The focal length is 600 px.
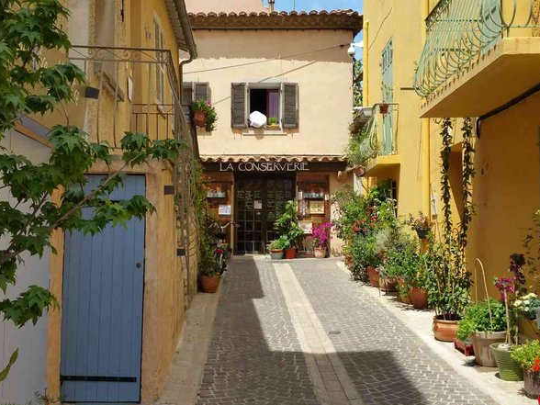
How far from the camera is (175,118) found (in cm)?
669

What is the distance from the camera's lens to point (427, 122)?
10.9 metres

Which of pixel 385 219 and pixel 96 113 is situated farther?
pixel 385 219

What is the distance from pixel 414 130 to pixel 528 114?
16.7 ft

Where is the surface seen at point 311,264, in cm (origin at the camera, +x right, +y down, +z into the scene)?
(114, 168, 1634)

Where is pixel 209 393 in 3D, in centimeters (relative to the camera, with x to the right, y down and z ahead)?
(-61, 195, 614)

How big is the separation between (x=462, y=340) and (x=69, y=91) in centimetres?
572

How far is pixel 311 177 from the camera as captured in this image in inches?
726

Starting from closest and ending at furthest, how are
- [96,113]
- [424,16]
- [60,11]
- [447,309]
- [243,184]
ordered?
[60,11] → [96,113] → [447,309] → [424,16] → [243,184]

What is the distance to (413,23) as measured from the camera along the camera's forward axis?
37.9 ft

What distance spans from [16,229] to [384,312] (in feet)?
25.8

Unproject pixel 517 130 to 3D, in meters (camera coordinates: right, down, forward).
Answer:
(2.92, -0.85, 7.02)

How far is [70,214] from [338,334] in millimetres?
6070

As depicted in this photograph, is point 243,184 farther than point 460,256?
Yes

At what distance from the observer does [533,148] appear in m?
6.69

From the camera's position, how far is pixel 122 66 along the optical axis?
765 centimetres

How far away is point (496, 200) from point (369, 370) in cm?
282

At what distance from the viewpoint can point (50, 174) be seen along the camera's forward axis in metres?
3.02

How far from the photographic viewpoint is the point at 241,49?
18.8 metres

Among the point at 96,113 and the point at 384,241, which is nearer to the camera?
the point at 96,113

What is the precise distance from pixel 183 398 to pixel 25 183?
3.53 metres

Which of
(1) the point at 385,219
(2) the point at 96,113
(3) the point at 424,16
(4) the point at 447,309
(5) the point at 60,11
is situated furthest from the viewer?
(1) the point at 385,219

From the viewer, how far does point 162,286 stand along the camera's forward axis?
5.97 m
